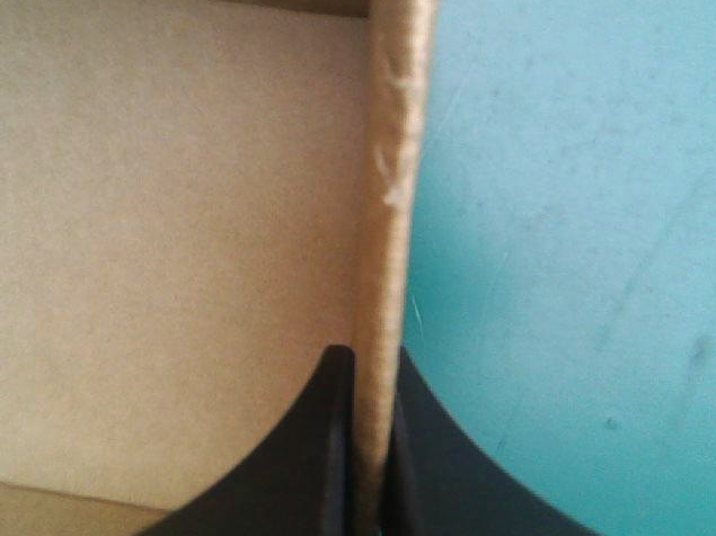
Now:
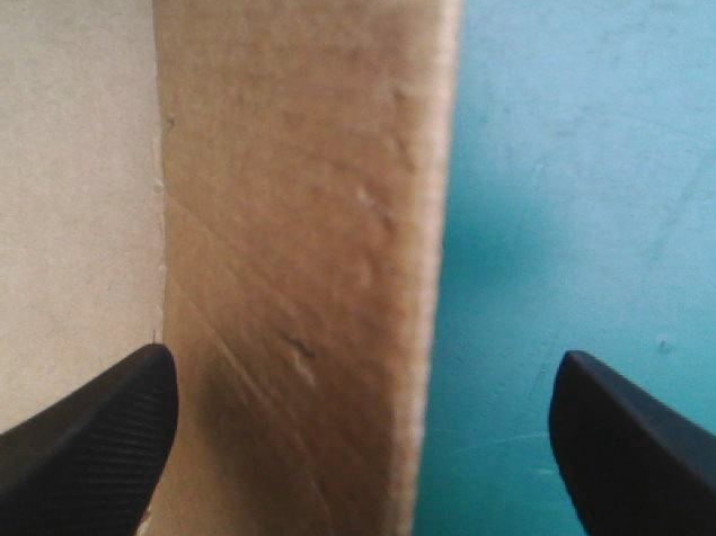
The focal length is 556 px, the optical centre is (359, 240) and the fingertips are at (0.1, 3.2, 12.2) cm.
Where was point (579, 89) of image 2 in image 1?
[541, 192]
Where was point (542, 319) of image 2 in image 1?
[505, 391]
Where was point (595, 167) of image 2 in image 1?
[553, 258]
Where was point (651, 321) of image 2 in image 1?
[599, 399]
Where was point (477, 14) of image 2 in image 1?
[459, 123]
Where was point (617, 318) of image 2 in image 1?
[570, 394]
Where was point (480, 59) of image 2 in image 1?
[460, 160]
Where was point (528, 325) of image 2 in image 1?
[492, 396]
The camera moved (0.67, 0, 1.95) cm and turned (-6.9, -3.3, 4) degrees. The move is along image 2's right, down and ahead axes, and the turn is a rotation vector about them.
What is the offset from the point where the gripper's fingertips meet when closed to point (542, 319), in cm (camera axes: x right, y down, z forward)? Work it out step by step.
Match in image 1: (505, 391)
Lens distortion: small
With the camera's turn undone = (505, 391) rotated by (6.9, 3.3, -4) degrees = (544, 312)
Parallax in y = 312 - 319 = -7 px, too small to triangulate
Estimated depth: about 17.1 cm
Right of the camera = (x - centre x) * depth / focal length = (542 - 359) * 17.1 / 556 = 5.6 cm
Down from the camera = (y - centre y) * depth / focal length = (319 - 240) * 17.1 / 556 = 2.4 cm
Offset = (right, down, depth) - fingertips = (5.6, 2.4, 17.1) - (0.1, 3.2, 12.2) = (5.5, -0.8, 4.9) cm
Between the fingers? no
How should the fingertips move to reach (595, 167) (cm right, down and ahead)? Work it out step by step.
Match in image 1: (553, 258)
Lens distortion: small
With the camera's turn undone = (553, 258) rotated by (6.9, 3.3, -4) degrees = (589, 175)
Parallax in y = 175 - 167 = 8 px, too small to triangulate
Estimated depth: about 15.9 cm
Right of the camera = (x - centre x) * depth / focal length = (595 - 359) * 15.9 / 556 = 6.7 cm
Down from the camera = (y - centre y) * depth / focal length = (167 - 240) * 15.9 / 556 = -2.1 cm
Offset = (right, down, depth) - fingertips = (6.7, -2.1, 15.9) - (0.1, 3.2, 12.2) = (6.6, -5.3, 3.7) cm
Between the fingers? no
